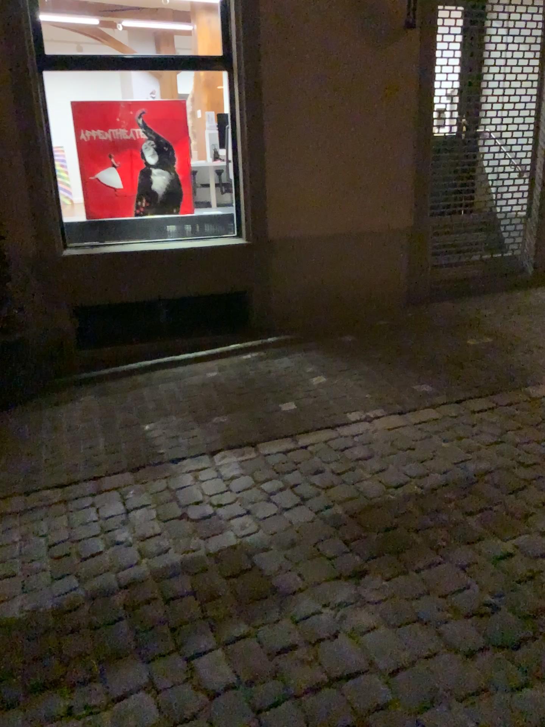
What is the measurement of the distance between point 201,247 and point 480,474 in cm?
302

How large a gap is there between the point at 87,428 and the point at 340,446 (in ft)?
5.25

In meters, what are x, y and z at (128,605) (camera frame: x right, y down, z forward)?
(-0.52, 0.90, 2.19)

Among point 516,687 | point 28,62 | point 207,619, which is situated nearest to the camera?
point 516,687

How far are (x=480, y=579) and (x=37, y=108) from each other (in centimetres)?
416

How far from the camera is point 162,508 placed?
9.32 ft

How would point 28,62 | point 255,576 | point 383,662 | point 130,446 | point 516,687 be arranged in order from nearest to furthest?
1. point 516,687
2. point 383,662
3. point 255,576
4. point 130,446
5. point 28,62

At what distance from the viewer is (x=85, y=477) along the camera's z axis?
3232 mm

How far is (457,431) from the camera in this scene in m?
3.34

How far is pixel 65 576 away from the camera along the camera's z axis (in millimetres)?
2412

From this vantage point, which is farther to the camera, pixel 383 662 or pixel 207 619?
pixel 207 619

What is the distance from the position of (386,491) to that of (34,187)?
11.0 ft

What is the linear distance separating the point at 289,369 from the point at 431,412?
3.86 ft

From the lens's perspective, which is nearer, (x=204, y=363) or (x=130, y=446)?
(x=130, y=446)

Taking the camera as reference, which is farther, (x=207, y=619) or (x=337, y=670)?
(x=207, y=619)

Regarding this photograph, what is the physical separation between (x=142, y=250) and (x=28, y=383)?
1.36m

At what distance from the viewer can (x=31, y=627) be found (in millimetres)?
2133

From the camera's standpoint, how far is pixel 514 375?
402 cm

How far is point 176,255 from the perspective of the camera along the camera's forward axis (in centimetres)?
494

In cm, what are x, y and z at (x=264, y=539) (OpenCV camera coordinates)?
(-3, 76, 250)

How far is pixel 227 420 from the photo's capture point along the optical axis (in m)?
3.73

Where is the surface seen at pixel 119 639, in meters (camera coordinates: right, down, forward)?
(-0.51, 0.95, 2.03)

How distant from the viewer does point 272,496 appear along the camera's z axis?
284 cm
